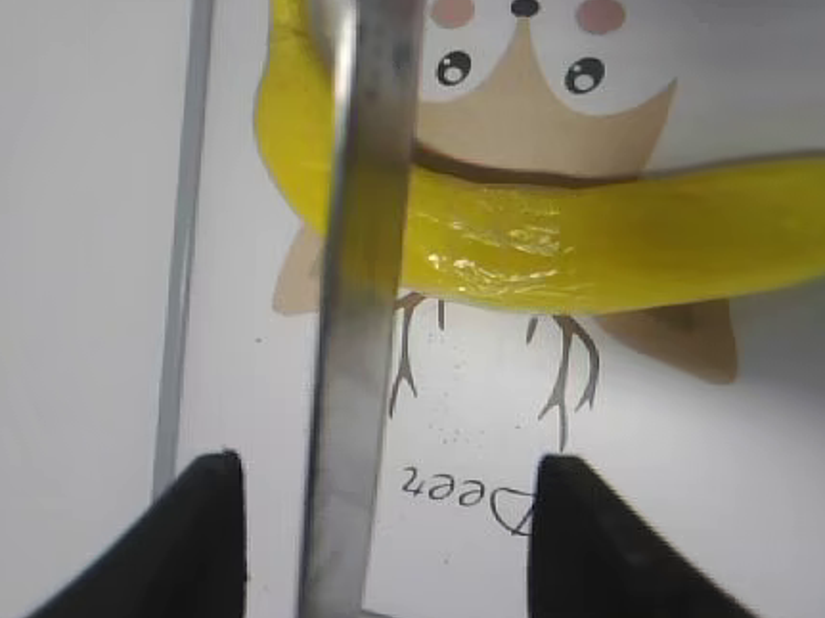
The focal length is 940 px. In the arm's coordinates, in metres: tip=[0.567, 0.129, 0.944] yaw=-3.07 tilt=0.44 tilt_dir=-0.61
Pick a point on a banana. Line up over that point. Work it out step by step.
Banana: pixel (755, 224)
Where the gripper would land: (568, 334)
Gap right in the picture ≈ 0.047 m
Gap up in the picture ≈ 0.034 m
Picture right, in the arm's axes = (cos(yaw), sin(yaw)) = (cos(-3.07), sin(-3.07)) = (-0.997, -0.072)
Picture up, in the arm's axes = (-sin(yaw), cos(yaw)) = (0.072, -0.997)
Move = gap right · picture right + gap up · picture up = 0.047 · (-0.997, -0.072) + 0.034 · (0.072, -0.997) = (-0.044, -0.037) m
Target = tip + move = (0.567, 0.129) + (-0.044, -0.037) = (0.523, 0.092) m
Distance to move = √((-0.044)² + (-0.037)²) = 0.057 m
Lined up before the move (within 0.02 m)? 0.057 ≥ 0.02, so no
